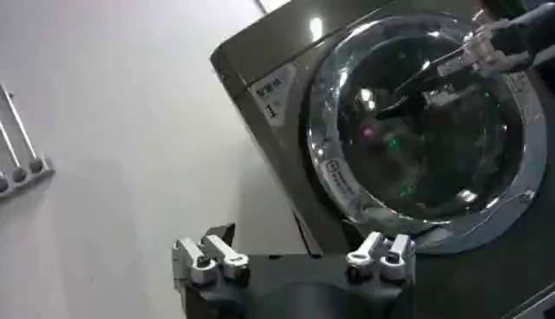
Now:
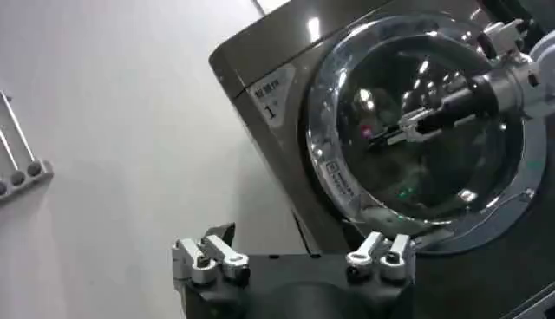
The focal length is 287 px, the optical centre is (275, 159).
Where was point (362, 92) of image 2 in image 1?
[363, 92]
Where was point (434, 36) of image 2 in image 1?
[436, 37]
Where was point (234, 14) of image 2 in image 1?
[236, 13]
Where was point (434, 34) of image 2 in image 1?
[436, 34]
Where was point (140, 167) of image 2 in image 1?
[141, 166]
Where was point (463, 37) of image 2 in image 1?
[465, 38]
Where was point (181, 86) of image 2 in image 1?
[183, 85]
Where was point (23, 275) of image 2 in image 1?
[24, 272]
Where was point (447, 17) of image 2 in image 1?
[450, 18]
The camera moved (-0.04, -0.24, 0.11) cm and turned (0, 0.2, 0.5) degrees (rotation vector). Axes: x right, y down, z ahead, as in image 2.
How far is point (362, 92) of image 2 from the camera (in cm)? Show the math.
In image 1: (363, 92)
Lens distortion: small
Corrected for the turn = (363, 92) rotated by (0, -0.2, -0.5) degrees = (361, 91)
Shift in x = 361 − 362 = -1 px, too small to triangulate
Estimated depth ≈ 66.6 cm
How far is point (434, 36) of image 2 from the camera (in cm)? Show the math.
In image 1: (436, 37)
Lens distortion: small
Corrected for the turn = (436, 37) rotated by (0, -0.2, -0.5) degrees = (434, 36)
Shift in x = 434 − 434 = 0 px, too small to triangulate
Estimated depth ≈ 63.7 cm
